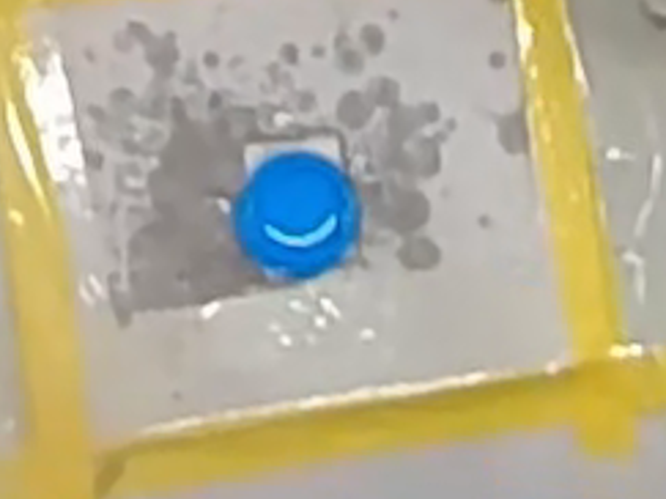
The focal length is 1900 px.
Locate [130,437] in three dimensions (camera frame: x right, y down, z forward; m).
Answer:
(-0.049, 0.045, 0.457)

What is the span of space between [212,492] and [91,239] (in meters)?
0.07

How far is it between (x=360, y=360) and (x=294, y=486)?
35 mm

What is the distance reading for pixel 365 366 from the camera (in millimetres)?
468

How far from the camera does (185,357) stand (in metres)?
0.46

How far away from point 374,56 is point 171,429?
105mm

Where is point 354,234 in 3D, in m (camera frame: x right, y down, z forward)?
(0.005, -0.004, 0.469)

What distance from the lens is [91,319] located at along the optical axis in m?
0.46

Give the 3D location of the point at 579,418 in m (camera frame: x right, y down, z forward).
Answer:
(0.062, 0.042, 0.480)

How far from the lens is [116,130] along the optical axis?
0.46 meters

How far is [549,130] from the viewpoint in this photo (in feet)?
1.58

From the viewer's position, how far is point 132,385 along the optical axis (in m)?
0.46

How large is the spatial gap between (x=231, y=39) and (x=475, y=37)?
0.204 feet

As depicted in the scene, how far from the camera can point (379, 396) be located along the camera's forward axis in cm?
46.8

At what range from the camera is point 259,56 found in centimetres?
47.0

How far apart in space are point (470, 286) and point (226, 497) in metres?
0.08

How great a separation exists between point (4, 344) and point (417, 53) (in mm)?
125

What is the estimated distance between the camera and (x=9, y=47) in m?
0.46
